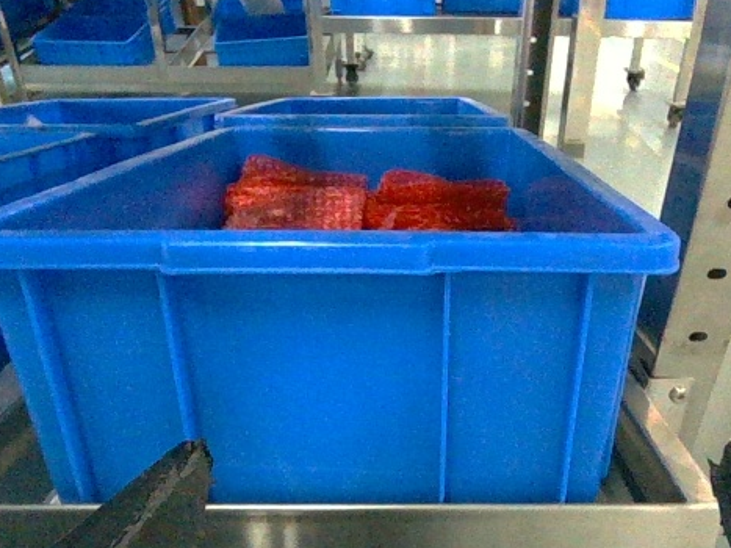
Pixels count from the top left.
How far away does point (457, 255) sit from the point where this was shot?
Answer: about 27.6 centimetres
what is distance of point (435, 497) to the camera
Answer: about 33.7 centimetres
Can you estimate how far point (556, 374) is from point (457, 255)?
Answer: about 8.4 centimetres
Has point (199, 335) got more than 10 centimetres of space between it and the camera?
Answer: yes
